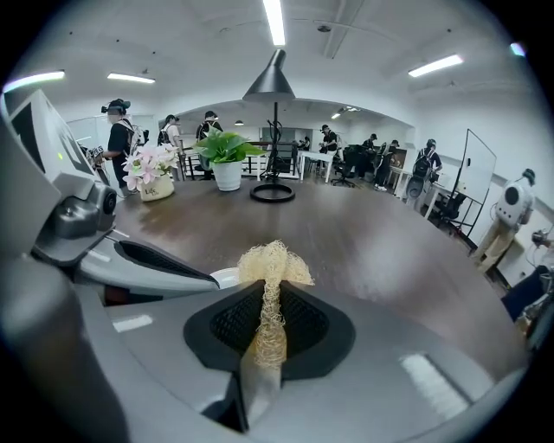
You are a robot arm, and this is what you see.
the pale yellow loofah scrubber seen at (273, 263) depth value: 0.108 m.
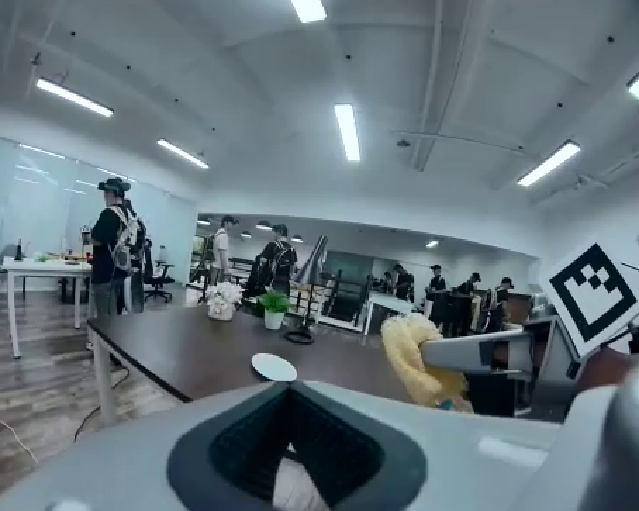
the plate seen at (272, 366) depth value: 0.596 m.
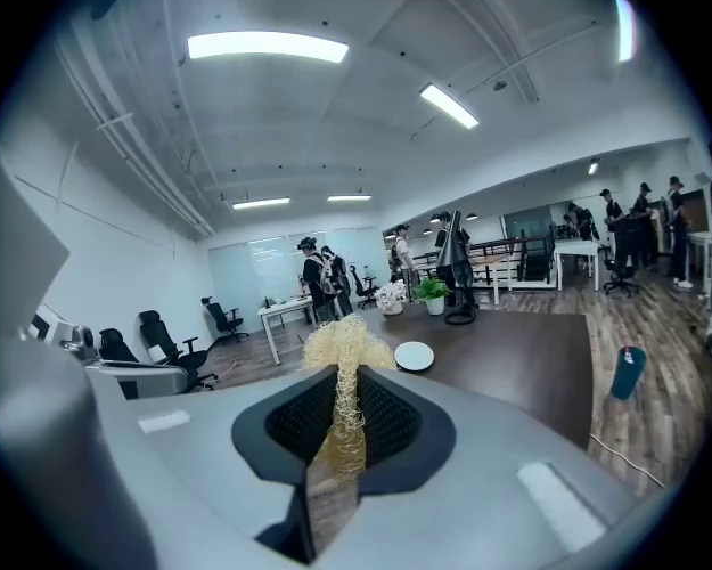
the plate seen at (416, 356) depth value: 0.528 m.
